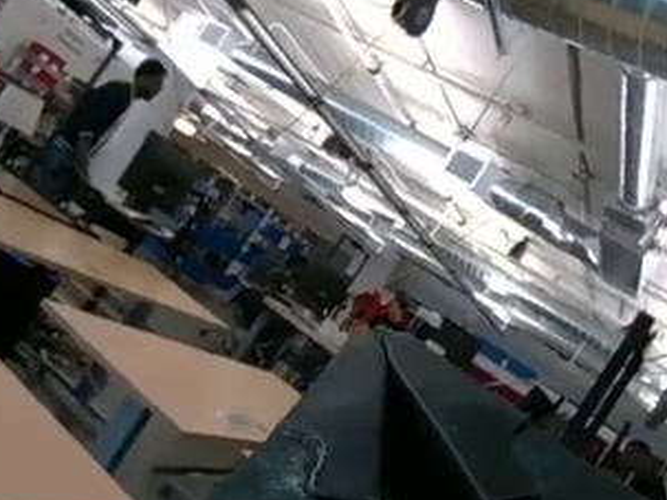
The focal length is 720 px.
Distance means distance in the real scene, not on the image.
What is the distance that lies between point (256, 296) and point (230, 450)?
2.963 m

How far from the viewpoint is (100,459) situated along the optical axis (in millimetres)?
2483

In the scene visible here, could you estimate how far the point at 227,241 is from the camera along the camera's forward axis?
5473 millimetres

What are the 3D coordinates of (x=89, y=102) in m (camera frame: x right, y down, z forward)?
(-1.553, -0.935, 4.483)

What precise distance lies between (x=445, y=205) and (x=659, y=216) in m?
1.712

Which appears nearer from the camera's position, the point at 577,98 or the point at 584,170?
the point at 577,98

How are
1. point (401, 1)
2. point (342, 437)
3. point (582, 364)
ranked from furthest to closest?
point (582, 364) → point (401, 1) → point (342, 437)

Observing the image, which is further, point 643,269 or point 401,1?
point 643,269

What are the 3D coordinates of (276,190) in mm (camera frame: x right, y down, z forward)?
(-460, -474, 5682)

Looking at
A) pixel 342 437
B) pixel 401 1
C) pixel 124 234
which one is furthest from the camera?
pixel 124 234

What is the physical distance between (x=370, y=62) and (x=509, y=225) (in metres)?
1.670

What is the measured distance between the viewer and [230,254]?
17.883 feet

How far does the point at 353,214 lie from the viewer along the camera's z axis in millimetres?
5745

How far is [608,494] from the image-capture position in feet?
0.199

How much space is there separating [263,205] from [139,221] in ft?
3.770

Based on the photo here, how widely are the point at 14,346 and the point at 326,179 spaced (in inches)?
116.98

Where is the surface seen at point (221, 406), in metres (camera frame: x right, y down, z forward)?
(-0.419, 0.580, 2.649)

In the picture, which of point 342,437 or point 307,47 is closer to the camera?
point 342,437

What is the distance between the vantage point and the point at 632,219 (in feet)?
15.126

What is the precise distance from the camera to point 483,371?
17.374 ft

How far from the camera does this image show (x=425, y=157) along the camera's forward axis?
573.2 centimetres

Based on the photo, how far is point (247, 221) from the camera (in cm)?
553.2

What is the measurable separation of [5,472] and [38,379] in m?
2.383
